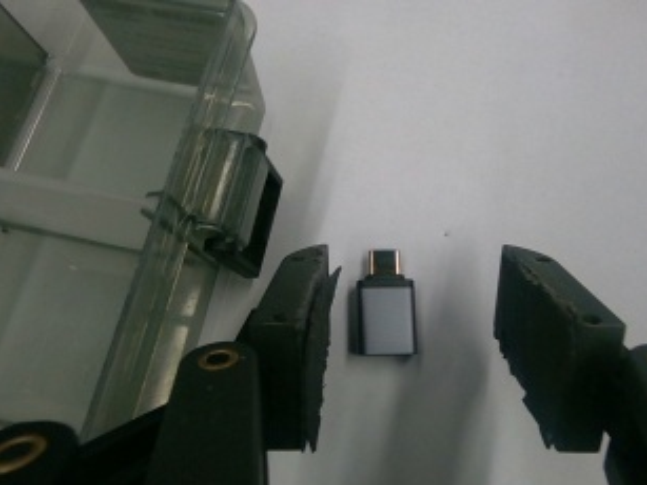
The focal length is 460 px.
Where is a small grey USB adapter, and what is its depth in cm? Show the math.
Position in the image: (386, 289)
Endpoints: (386, 251), (386, 353)
Size in pixels = 353 − 251 = 102 px
Actual size ≈ 2.6 cm
Distance from the camera = focal length × actual size ÷ size in pixels = 460 × 2.6 ÷ 102 = 11.7 cm
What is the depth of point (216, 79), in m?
0.091
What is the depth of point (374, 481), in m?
0.109
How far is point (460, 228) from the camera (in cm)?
12.7
